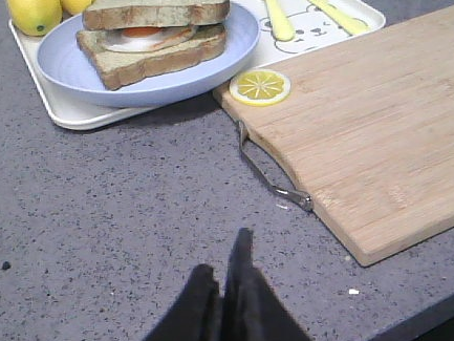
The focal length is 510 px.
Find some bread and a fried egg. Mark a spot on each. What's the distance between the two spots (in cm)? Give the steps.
Bread: at (169, 7), depth: about 48.4 cm
Fried egg: at (131, 39), depth: about 50.3 cm
Gap in the image plane: about 4.6 cm
Depth gap = 50.3 - 48.4 = 1.9 cm
Straight-line distance = sqrt(gap in the image plane^2 + depth gap^2) = sqrt(4.6^2 + 1.9^2) = 5.0 cm
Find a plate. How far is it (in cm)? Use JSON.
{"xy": [64, 65], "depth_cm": 53.1}
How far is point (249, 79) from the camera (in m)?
0.49
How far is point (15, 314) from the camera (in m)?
0.33
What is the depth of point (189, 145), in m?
0.45
